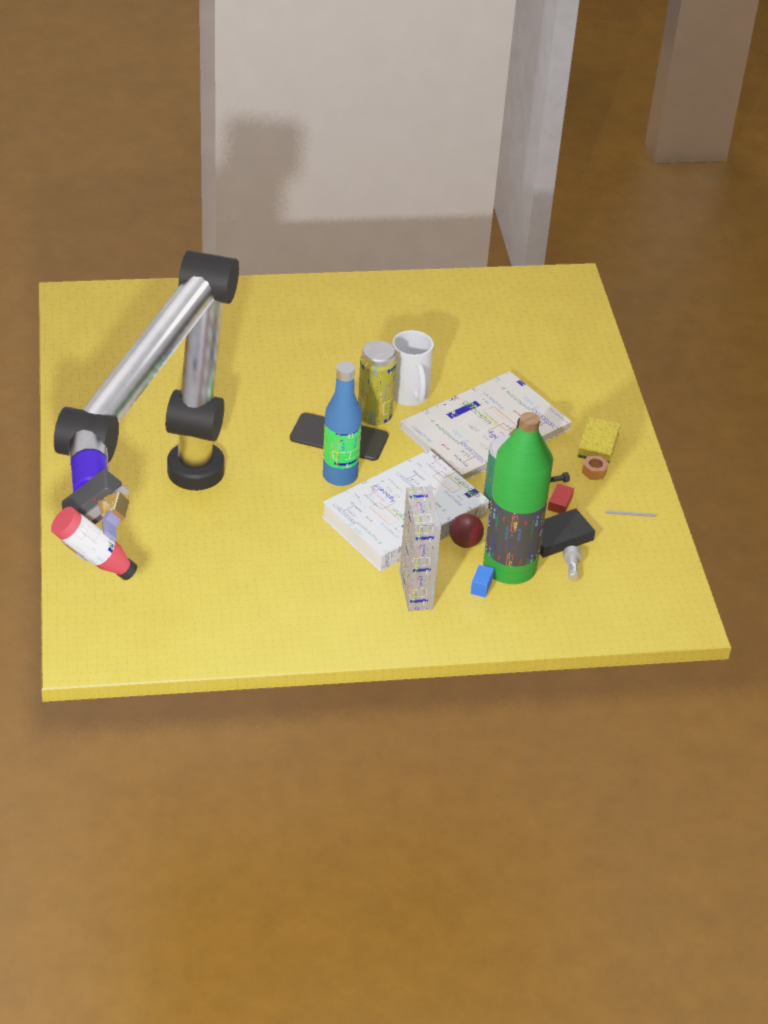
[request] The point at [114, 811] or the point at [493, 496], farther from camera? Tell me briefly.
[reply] The point at [114, 811] is deeper.
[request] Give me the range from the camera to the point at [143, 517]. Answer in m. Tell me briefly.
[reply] That's 3.22 meters.
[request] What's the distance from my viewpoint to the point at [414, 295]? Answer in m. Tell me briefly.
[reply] 3.70 meters from the camera.
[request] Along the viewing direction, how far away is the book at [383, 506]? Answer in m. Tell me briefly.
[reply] Depth: 3.21 meters.
